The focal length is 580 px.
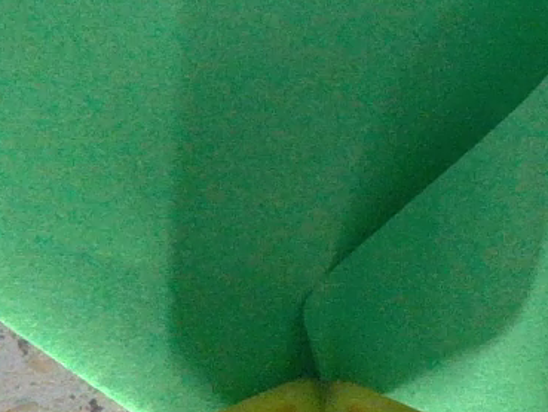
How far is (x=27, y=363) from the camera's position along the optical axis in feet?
0.278

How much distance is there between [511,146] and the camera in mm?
94

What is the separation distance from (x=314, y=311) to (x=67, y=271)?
0.037 meters

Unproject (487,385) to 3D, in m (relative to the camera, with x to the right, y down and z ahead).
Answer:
(0.037, 0.031, 0.097)

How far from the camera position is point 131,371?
87 mm

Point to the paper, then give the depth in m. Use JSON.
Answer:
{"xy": [135, 69], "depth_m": 0.083}

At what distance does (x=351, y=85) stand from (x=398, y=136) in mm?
11

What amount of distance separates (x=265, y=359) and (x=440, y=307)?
0.030m

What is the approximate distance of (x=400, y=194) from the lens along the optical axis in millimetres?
93

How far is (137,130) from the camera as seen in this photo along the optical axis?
0.084 m

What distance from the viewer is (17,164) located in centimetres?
8.1

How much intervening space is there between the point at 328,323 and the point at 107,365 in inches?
1.33

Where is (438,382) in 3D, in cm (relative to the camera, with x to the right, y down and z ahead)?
(2.8, 3.0, 9.5)

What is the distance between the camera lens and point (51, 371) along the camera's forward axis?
86 mm

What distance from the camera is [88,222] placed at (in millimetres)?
84
